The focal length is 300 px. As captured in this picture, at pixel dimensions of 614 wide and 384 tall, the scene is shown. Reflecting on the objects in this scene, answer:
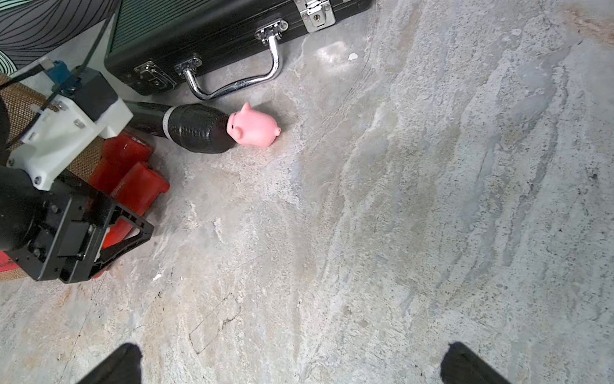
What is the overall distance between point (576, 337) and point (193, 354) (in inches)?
10.24

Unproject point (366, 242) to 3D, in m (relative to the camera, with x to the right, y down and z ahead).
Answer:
(0.043, 0.035, 0.231)

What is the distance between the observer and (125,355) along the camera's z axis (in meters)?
0.087

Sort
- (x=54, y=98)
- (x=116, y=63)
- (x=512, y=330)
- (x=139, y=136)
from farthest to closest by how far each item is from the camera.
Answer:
(x=139, y=136), (x=116, y=63), (x=54, y=98), (x=512, y=330)

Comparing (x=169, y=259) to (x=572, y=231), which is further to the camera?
(x=169, y=259)

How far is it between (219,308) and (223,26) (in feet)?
0.816

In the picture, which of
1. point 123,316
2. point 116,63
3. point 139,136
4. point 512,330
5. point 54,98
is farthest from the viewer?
point 139,136

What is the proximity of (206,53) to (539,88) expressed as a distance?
0.973ft

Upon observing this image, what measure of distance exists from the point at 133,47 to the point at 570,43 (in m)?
0.384

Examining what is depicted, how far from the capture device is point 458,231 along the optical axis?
212 mm

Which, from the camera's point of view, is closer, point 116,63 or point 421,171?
point 421,171

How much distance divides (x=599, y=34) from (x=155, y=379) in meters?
0.417

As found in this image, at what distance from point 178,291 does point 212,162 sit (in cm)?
12.1

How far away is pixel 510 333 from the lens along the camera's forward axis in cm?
18.8

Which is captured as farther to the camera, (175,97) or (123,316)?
(175,97)

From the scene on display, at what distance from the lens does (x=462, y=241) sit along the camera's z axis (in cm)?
21.0

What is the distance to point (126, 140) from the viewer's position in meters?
0.320

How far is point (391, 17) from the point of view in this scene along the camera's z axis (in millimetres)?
281

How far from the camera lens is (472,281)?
0.661 feet

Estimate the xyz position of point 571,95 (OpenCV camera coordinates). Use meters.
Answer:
(0.173, -0.060, 0.213)

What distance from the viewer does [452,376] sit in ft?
0.323

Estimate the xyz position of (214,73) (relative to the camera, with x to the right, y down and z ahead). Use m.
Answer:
(-0.110, -0.130, 0.348)

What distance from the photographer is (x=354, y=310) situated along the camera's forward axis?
0.220 m
